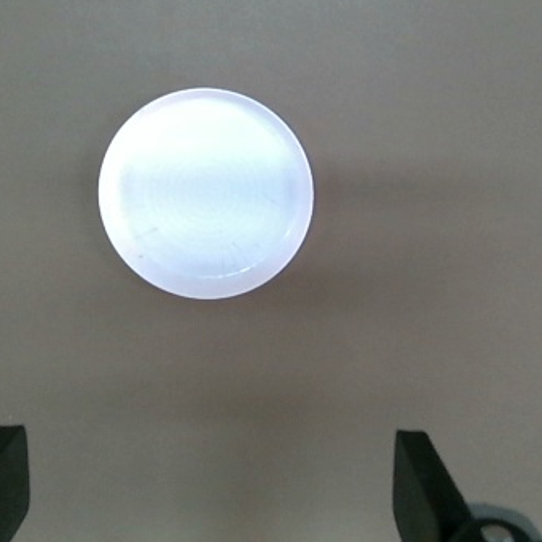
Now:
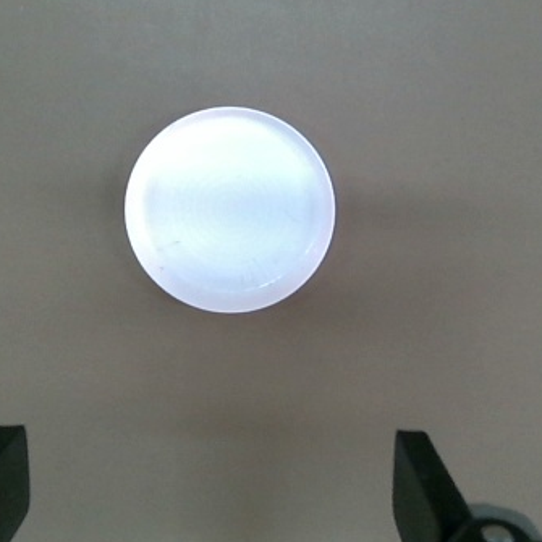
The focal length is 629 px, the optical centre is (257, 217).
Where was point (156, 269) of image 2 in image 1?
[134, 257]
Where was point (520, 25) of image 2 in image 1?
out of view
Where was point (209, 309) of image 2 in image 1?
[191, 296]
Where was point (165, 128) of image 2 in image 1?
[135, 113]
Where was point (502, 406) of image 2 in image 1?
[494, 383]
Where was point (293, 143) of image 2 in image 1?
[267, 122]
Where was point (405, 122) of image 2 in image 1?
[382, 96]
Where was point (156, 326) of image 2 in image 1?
[138, 315]
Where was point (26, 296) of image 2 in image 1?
[6, 290]
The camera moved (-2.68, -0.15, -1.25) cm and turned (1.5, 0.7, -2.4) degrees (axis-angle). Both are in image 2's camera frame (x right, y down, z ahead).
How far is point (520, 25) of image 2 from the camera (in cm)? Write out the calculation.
Match in image 1: out of view, so can't triangulate
Depth by eye ≈ 53.7 cm
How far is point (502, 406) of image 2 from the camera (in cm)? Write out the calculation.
Match in image 1: (494, 383)
Lens distortion: small
Without the rotation = (494, 383) rotated by (-1.5, -0.7, 2.4) degrees = (479, 410)
Disparity in x = 479 - 502 = -23 px
Pixels from centre = 479 - 257 = 222 px
Depth = (focal length · move right - pixels from centre · move ahead) / disparity = (629 · (-2.68) - 222 · (-1.25)) / (-23) = (-1685.72 - (-277.5)) / (-23) = -1408.22 / (-23) = 61.2 cm
